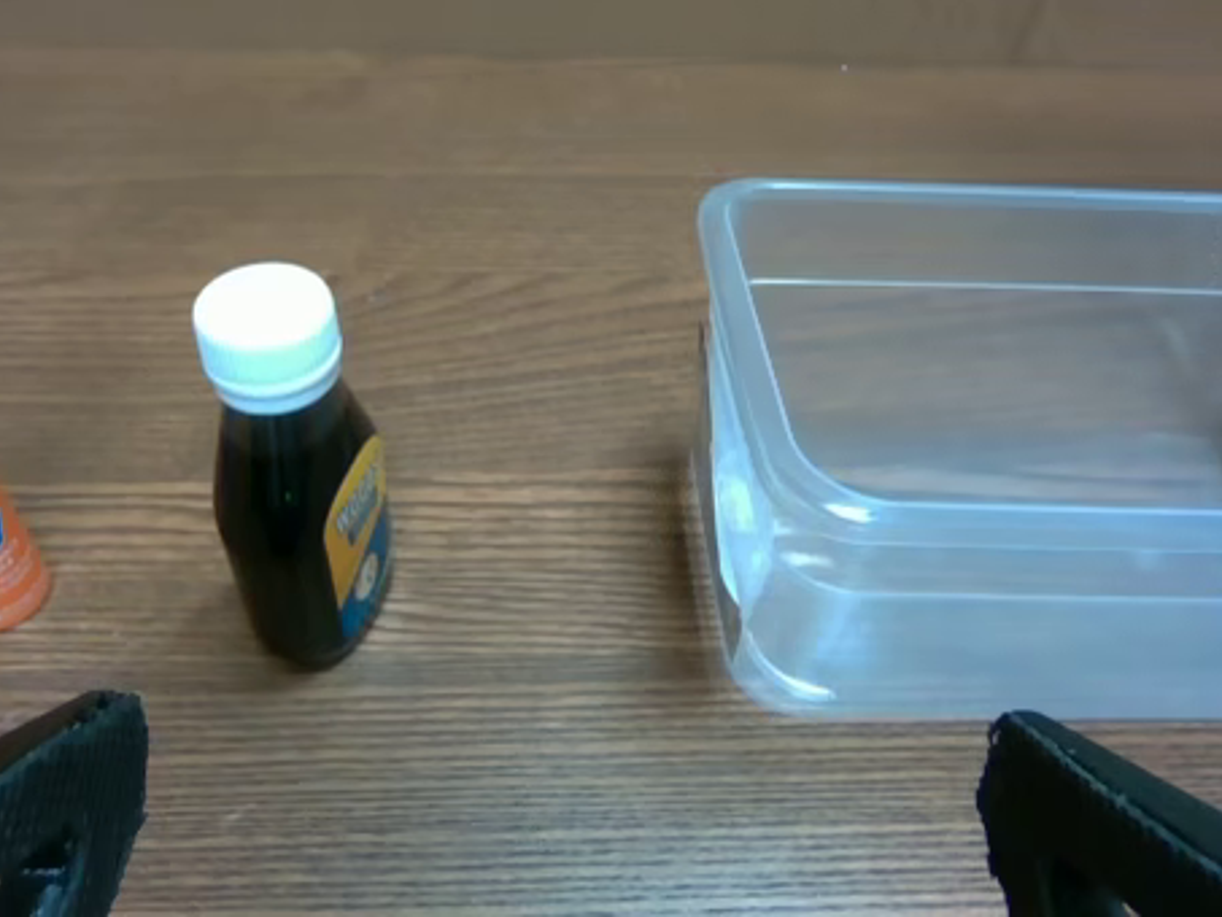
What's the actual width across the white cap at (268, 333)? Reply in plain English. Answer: To grasp the white cap at (268, 333), the gripper must open about 2.8cm.
